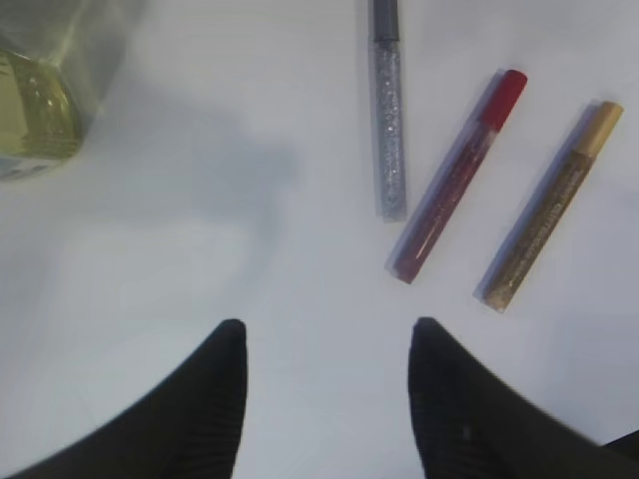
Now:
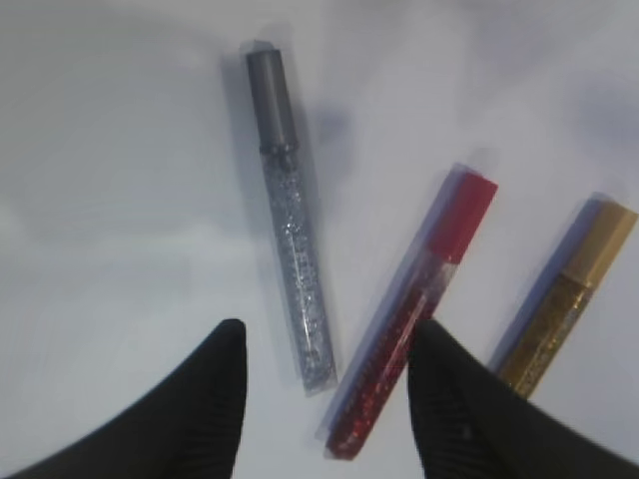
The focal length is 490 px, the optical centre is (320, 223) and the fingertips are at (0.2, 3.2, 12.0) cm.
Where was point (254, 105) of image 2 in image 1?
[374, 11]
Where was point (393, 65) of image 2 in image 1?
out of view
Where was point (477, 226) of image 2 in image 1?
[513, 105]
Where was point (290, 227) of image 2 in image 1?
[387, 90]
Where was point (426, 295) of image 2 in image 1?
[476, 152]
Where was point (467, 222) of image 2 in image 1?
[507, 100]
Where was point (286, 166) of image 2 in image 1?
[390, 49]
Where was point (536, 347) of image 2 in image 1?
[553, 200]
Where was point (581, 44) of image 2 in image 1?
out of view
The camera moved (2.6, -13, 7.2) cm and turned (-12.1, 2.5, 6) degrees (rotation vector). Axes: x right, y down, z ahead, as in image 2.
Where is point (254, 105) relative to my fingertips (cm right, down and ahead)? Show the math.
Match in image 1: (374, 11)
Lens distortion: small
Corrected for the turn = (374, 11) rotated by (12.1, -2.5, -6) degrees = (327, -130)
Disparity in y = -130 − 105 = -235 px
Pixels from centre = -130 − 223 = -353 px
Depth = (focal length × move down − pixels from centre × move ahead) ÷ disparity = (490 × (-13) − (-353) × 7.2) ÷ (-235) = (-6370 − (-2541.6)) ÷ (-235) = -3828.4 ÷ (-235) = 16.3 cm
Right of the camera = (x − centre x) × depth ÷ focal length = (254 − 320) × 16.3 ÷ 490 = -2.2 cm
Down from the camera = (y − centre y) × depth ÷ focal length = (105 − 223) × 16.3 ÷ 490 = -3.9 cm
Offset = (right, down, depth) − fingertips = (-2.2, -3.9, 16.3) − (0.2, 3.2, 12.0) = (-2.4, -7.1, 4.3) cm
Between the fingers? no
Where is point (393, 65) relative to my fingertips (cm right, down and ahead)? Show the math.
Match in image 1: out of view, so can't triangulate
Estimated depth ≈ 17.0 cm
Right of the camera = (x − centre x) × depth ÷ focal length = (393 − 320) × 17.0 ÷ 490 = 2.5 cm
Down from the camera = (y − centre y) × depth ÷ focal length = (65 − 223) × 17.0 ÷ 490 = -5.5 cm
Offset = (right, down, depth) − fingertips = (2.5, -5.5, 17.0) − (0.2, 3.2, 12.0) = (2.3, -8.7, 5.0) cm
Between the fingers? no
